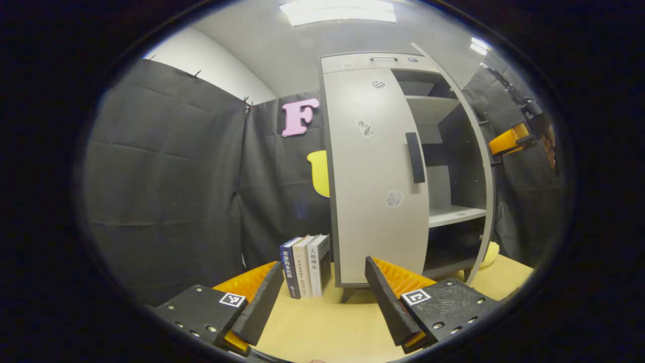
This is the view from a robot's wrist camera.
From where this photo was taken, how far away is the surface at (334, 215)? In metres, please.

About 0.463 metres

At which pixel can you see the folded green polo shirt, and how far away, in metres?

I can't spot any folded green polo shirt.

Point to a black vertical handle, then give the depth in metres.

(415, 157), 0.381 metres

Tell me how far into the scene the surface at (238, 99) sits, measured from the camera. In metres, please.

About 1.119 metres

